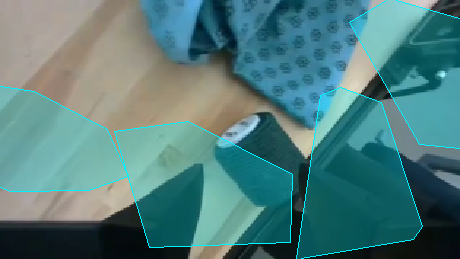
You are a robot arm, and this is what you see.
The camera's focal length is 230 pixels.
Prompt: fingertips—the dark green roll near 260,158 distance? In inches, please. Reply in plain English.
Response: I'd put it at 1.3 in.

